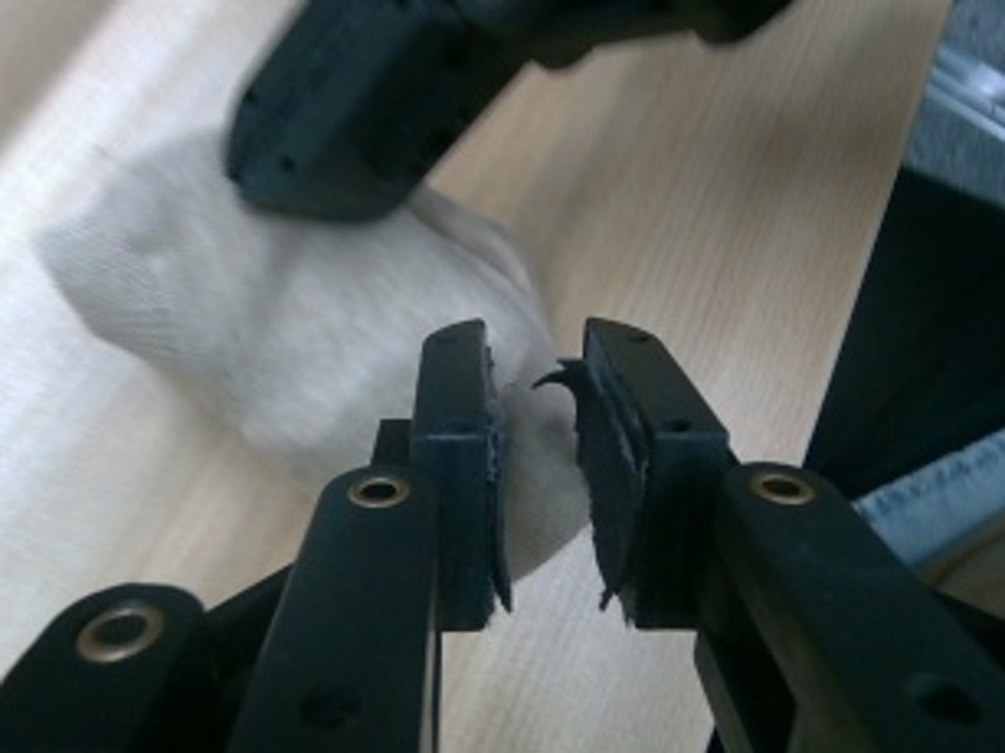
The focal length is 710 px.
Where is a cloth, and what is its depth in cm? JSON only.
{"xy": [273, 306], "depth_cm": 10.9}
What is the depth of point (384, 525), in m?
0.07
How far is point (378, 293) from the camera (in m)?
0.11
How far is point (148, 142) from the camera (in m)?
0.14
